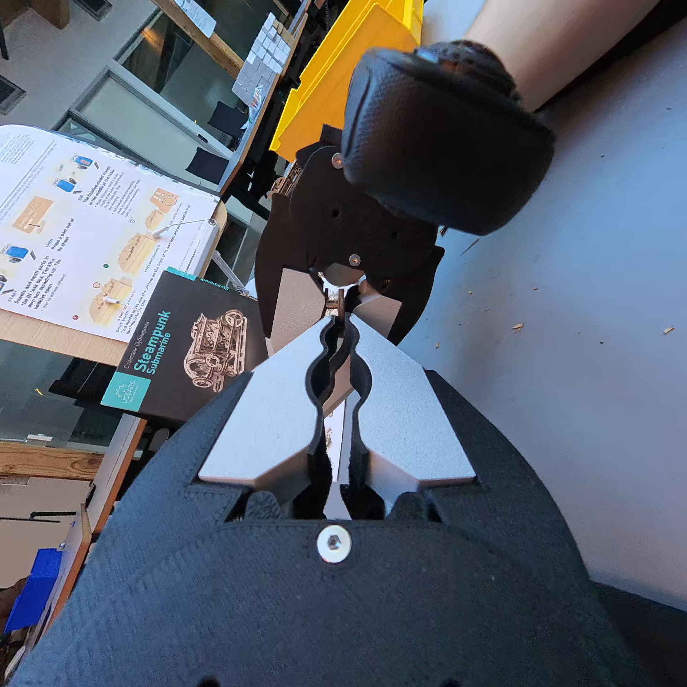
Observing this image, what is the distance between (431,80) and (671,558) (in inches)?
7.25

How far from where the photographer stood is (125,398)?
35.0 centimetres

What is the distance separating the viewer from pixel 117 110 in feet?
12.812

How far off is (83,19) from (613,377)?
6.641 m

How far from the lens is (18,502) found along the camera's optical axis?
307.8 cm

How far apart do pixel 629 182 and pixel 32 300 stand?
628mm

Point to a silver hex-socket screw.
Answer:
[334,544]

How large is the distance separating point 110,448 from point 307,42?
4110mm

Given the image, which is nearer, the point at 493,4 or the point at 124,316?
the point at 493,4

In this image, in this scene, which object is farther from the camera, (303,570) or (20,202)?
(20,202)

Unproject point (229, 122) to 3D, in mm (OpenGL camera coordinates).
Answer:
(-1287, 2507, -3265)

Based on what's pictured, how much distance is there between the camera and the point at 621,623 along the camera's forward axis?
0.106m

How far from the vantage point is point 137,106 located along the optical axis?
4085 millimetres

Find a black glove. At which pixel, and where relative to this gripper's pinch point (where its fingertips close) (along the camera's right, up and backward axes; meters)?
(442, 137), offset (0.019, 0.025, 0.098)

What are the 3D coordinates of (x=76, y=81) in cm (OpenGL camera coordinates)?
(-333.0, 327.2, -359.3)

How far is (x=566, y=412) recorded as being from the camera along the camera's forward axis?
0.155 metres

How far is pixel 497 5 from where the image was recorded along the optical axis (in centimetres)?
19.0

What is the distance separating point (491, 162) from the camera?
5.8 centimetres

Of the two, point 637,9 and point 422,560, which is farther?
point 637,9
